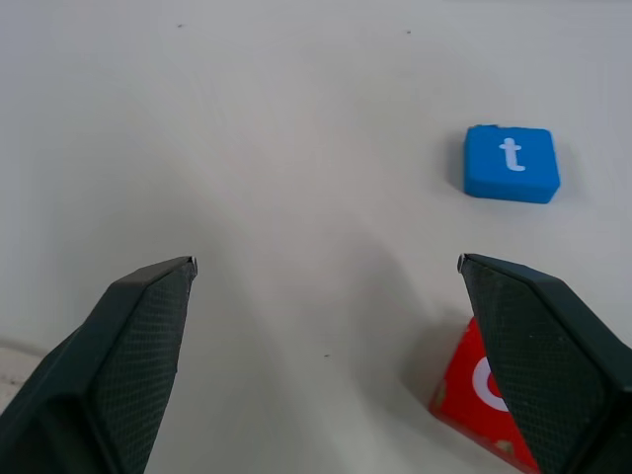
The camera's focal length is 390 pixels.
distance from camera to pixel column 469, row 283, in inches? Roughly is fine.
Roughly 4 inches

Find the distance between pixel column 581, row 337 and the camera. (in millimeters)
Roughly 61 millimeters

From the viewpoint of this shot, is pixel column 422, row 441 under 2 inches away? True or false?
False

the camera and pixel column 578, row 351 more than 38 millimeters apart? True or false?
True

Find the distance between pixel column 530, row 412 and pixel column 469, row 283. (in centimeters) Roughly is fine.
Roughly 4 centimeters

